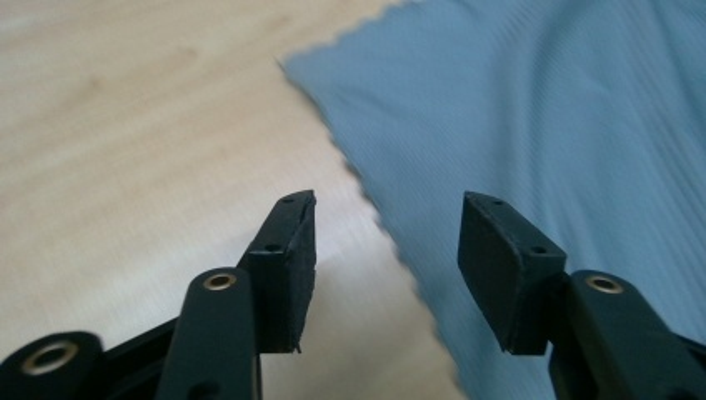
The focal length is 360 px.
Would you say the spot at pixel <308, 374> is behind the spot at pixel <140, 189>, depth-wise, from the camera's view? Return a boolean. false
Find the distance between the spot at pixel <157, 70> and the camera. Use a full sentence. The camera sees the spot at pixel <157, 70> at a depth of 159mm.
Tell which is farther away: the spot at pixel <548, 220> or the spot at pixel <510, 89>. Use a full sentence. Measured from the camera, the farther of the spot at pixel <548, 220> and the spot at pixel <510, 89> is the spot at pixel <510, 89>.
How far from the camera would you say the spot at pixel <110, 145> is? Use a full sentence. In this image, the depth of the spot at pixel <110, 145> is roughly 139mm.
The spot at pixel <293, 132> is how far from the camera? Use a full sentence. The camera is separated from the spot at pixel <293, 132> by 144mm.
